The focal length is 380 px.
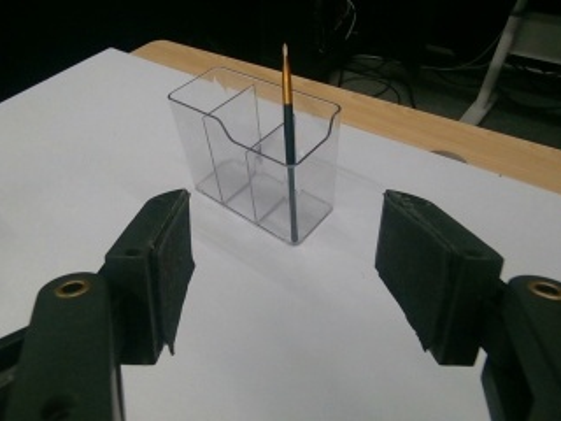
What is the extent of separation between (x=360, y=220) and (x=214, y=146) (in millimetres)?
139

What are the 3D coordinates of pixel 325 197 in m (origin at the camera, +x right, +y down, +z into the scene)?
(0.036, -0.011, 0.317)

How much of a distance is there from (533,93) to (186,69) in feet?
5.717

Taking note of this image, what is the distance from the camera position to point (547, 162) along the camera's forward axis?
407 mm

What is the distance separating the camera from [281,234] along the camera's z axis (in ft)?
1.041

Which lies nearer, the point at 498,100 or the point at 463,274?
the point at 463,274

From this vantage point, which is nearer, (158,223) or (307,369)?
(158,223)

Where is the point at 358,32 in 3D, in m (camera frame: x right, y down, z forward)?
(0.394, -0.906, 1.962)

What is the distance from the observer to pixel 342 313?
0.904 feet

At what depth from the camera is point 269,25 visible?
161.8 cm

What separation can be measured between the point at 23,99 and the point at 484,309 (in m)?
0.631

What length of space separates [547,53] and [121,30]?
56.18 inches

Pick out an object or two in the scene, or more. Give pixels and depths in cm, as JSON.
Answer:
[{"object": "brush", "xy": [288, 132], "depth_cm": 29.4}, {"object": "holder", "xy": [256, 165], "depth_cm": 27.5}]

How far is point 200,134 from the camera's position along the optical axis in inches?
11.85

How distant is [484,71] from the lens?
181.6 cm

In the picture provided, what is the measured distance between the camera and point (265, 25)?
1605 millimetres

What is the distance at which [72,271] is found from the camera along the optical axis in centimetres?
31.2

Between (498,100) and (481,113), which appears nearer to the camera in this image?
(481,113)
